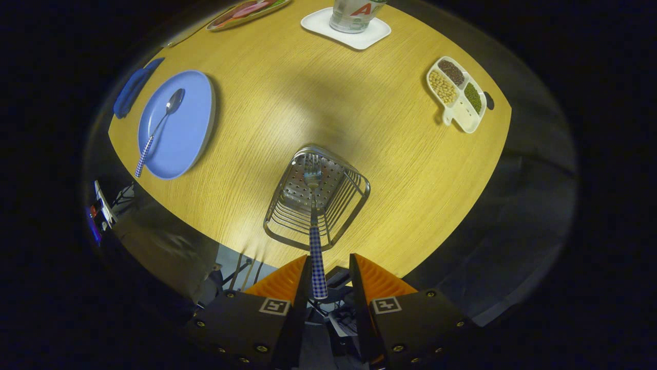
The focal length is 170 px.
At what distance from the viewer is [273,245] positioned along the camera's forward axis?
290mm

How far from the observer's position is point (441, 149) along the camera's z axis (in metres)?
0.254

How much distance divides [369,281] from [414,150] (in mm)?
241

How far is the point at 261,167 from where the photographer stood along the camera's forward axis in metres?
0.229

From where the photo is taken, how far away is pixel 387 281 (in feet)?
0.306

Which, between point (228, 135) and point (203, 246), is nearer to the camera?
point (228, 135)

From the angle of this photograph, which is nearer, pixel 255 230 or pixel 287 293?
pixel 287 293

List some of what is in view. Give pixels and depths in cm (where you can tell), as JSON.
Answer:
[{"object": "checked-handled fork", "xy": [316, 241], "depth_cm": 16.4}, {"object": "wire cutlery holder", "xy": [320, 196]}, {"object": "wooden table", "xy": [318, 103], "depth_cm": 20.3}, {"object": "round blue plate", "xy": [192, 128]}, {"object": "matching spoon", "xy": [174, 102]}]

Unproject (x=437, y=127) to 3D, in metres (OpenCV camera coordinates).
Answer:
(0.185, -0.131, 0.236)

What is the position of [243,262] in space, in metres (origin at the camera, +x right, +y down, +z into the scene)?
(-0.806, 0.730, 1.229)

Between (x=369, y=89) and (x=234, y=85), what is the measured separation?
20.4cm

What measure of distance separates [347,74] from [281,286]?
28.9 cm

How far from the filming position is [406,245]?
34.0cm

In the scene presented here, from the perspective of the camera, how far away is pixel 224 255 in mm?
1201

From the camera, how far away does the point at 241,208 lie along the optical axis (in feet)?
0.822

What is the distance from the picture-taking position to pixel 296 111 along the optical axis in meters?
0.204

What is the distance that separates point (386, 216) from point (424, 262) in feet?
0.835

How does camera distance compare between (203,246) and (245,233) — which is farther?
(203,246)
